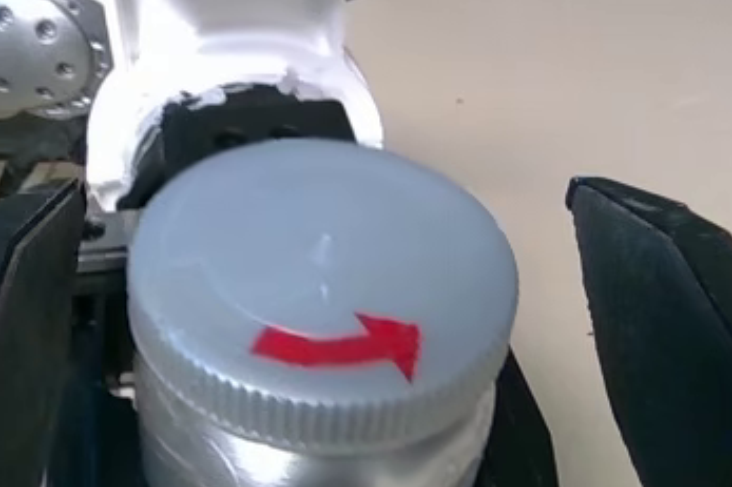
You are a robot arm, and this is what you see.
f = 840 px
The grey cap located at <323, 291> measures 5 cm across.
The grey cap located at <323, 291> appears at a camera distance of 11 cm.
